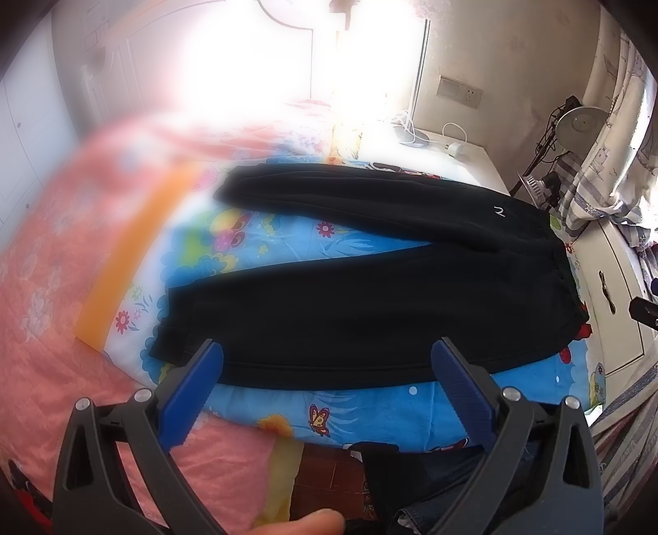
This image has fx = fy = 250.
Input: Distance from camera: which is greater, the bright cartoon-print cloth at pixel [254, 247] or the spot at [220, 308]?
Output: bright cartoon-print cloth at pixel [254, 247]
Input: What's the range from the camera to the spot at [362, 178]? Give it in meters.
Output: 0.479
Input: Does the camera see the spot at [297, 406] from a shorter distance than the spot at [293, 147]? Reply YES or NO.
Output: YES.
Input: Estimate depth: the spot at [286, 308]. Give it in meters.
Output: 0.364
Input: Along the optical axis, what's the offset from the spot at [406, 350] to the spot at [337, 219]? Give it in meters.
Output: 0.117
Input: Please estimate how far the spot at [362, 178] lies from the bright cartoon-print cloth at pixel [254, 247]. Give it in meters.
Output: 0.247
